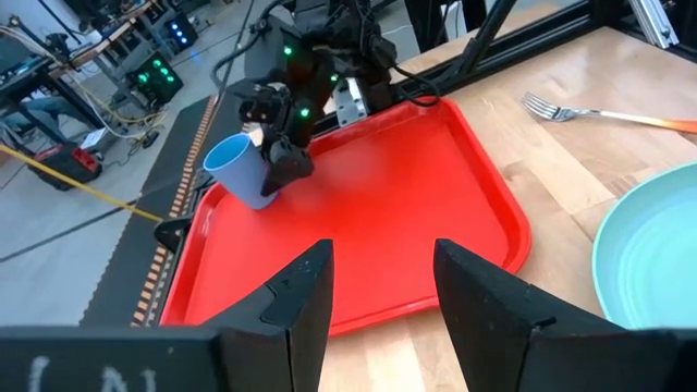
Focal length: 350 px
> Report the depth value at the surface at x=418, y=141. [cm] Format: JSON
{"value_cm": 53}
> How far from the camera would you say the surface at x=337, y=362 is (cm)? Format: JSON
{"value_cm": 34}
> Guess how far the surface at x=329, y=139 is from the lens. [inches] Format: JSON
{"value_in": 23}
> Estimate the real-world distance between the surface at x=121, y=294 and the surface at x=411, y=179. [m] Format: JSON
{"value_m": 2.18}
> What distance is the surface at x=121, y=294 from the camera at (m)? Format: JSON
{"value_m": 2.03}
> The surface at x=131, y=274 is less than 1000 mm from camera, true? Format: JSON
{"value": false}
